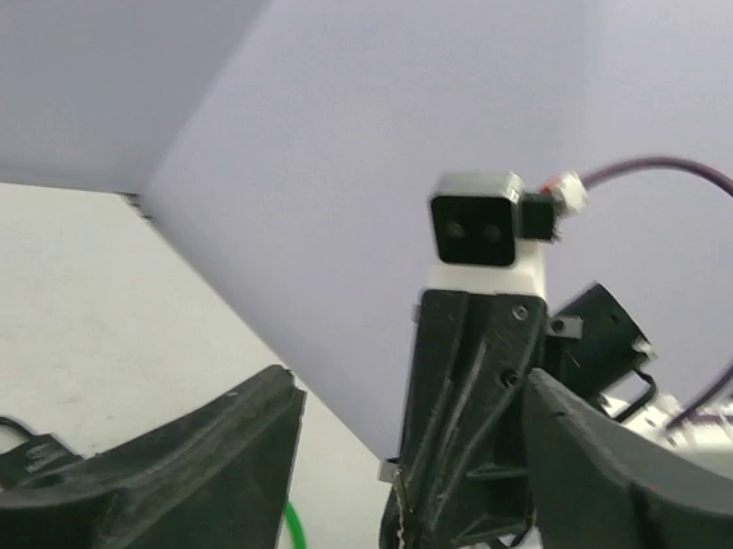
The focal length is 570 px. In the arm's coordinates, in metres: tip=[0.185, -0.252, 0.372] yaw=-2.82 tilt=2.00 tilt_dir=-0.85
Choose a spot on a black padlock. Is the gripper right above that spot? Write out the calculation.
Black padlock: pixel (42, 455)
Where the gripper would land: below the picture
Error right in the picture ~ -0.114 m
Error up in the picture ~ 0.243 m
Picture right, in the arm's axes = (cos(yaw), sin(yaw)) = (cos(-2.82), sin(-2.82)) = (-0.949, -0.316)
Picture up, in the arm's axes = (-sin(yaw), cos(yaw)) = (0.316, -0.949)
Move = error right * picture right + error up * picture up = -0.114 * (-0.949, -0.316) + 0.243 * (0.316, -0.949) = (0.185, -0.195) m
Goal = tip + move = (0.185, -0.252) + (0.185, -0.195) = (0.370, -0.447) m
Length of the move = sqrt(0.185**2 + (-0.195)**2) = 0.269 m
Lined up (within 0.02 m)? 0.269 >= 0.02, so no
